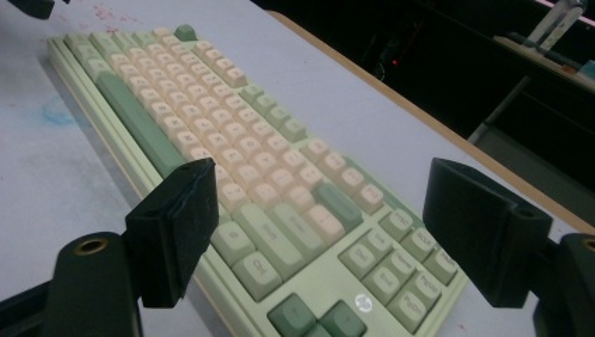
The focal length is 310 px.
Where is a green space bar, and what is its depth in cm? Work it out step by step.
Pixel: (164, 156)
Endpoints: (128, 129), (148, 114)
Span in pixels = √((148 − 128)² + (129 − 114)²) = 25 px
Physical span ≈ 1.7 cm
Distance = focal length × physical span / span in pixels = 310 × 1.7 / 25 = 21.1 cm
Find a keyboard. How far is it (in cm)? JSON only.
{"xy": [324, 263], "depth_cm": 18.1}
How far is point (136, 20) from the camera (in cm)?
38.8
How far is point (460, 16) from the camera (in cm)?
156.3
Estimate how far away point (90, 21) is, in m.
0.35
